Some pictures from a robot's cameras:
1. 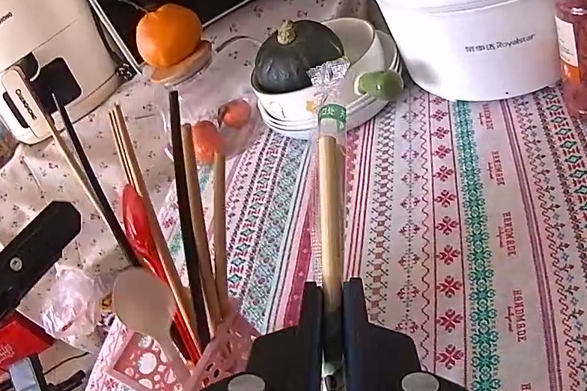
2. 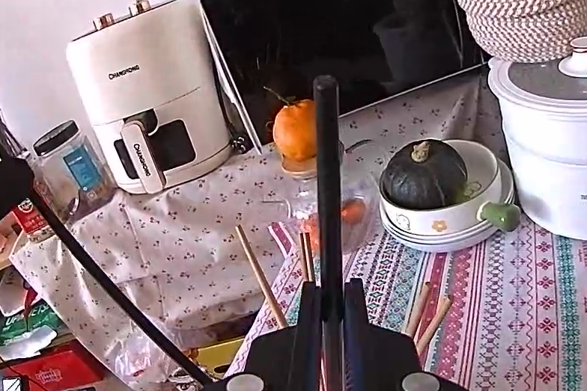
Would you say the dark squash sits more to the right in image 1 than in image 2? no
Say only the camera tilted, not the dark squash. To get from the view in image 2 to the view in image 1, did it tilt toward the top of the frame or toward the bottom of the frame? toward the bottom of the frame
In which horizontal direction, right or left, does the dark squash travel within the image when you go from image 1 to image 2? right
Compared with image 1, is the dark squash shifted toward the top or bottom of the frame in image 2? bottom
